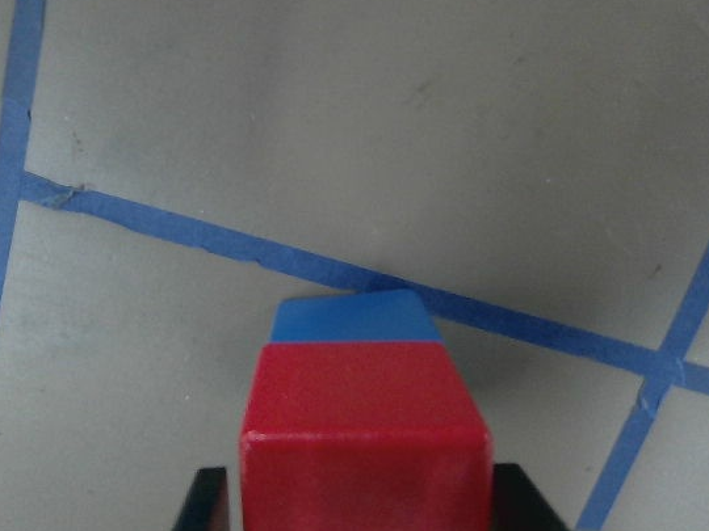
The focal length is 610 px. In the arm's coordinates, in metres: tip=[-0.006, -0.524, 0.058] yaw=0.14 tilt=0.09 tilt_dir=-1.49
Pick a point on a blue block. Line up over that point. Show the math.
Blue block: pixel (382, 316)
Spot straight below the gripper: (356, 495)
Offset right in the picture ≈ 0.011 m
Offset up in the picture ≈ 0.040 m
Picture right, in the arm's axes = (cos(yaw), sin(yaw)) = (cos(0.14), sin(0.14)) = (0.990, 0.140)
Picture up, in the arm's axes = (-sin(yaw), cos(yaw)) = (-0.140, 0.990)
Move = offset right * picture right + offset up * picture up = 0.011 * (0.990, 0.140) + 0.040 * (-0.140, 0.990) = (0.005, 0.041) m
New position = tip + move = (-0.006, -0.524) + (0.005, 0.041) = (-0.001, -0.483) m
Length of the move = sqrt(0.005^2 + 0.041^2) = 0.041 m
Lined up to begin with (within 0.02 m)? 0.041 >= 0.02, so no
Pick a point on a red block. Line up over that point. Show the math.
Red block: pixel (368, 451)
Spot straight below the gripper: (356, 495)
Offset right in the picture ≈ 0.001 m
Offset up in the picture ≈ 0.032 m
Picture right, in the arm's axes = (cos(yaw), sin(yaw)) = (cos(0.14), sin(0.14)) = (0.990, 0.140)
Picture up, in the arm's axes = (-sin(yaw), cos(yaw)) = (-0.140, 0.990)
Move = offset right * picture right + offset up * picture up = 0.001 * (0.990, 0.140) + 0.032 * (-0.140, 0.990) = (-0.003, 0.032) m
New position = tip + move = (-0.006, -0.524) + (-0.003, 0.032) = (-0.009, -0.492) m
Length of the move = sqrt((-0.003)^2 + 0.032^2) = 0.032 m
Lined up to begin with (within 0.02 m)? 0.032 >= 0.02, so no
